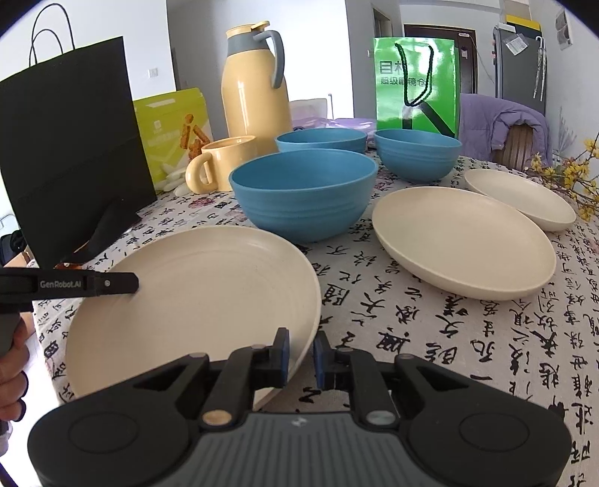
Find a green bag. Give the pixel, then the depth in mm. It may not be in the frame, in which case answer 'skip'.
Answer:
<416, 82>, 431 millimeters
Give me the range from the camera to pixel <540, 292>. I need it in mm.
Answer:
191 millimeters.
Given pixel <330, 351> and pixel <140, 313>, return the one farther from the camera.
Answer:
Pixel <140, 313>.
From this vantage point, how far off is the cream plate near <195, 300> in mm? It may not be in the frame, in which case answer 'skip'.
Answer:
203 millimeters.
